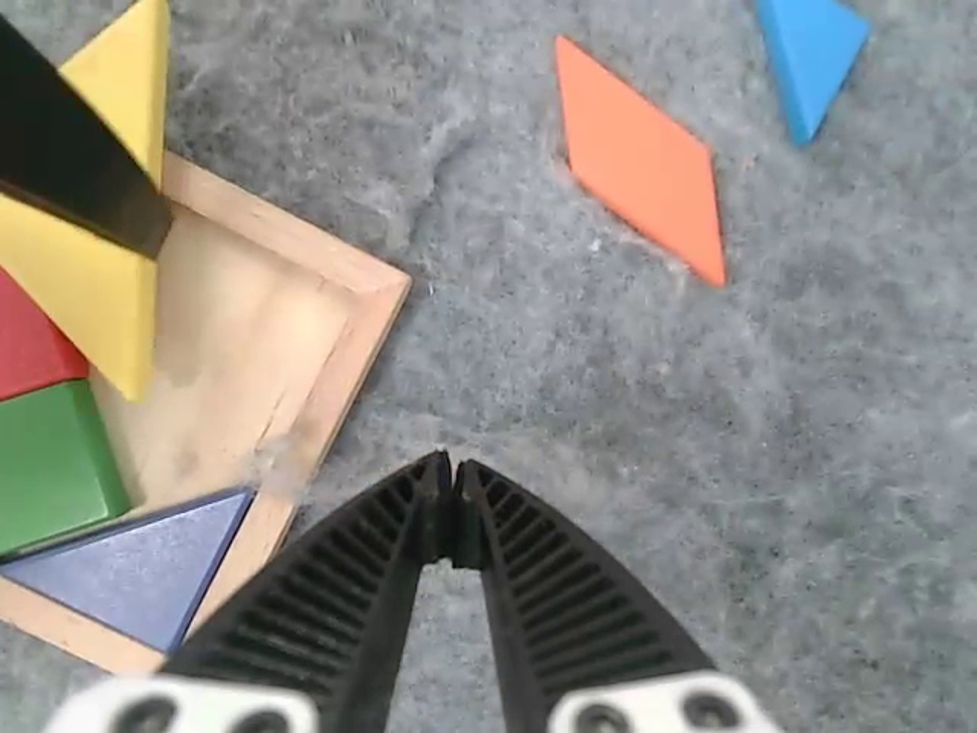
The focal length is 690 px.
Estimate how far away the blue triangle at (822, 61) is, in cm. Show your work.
Actual size ~ 2.4 cm
Opposite edges: (773, 74), (860, 52)
Size in the image = sqrt((860 - 773)**2 + (74 - 52)**2) = 90 px
Distance = focal length * actual size / size in the image = 690 * 2.4 / 90 = 18.4 cm
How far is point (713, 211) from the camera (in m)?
0.18
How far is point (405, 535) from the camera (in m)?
0.11
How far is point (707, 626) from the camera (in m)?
0.19
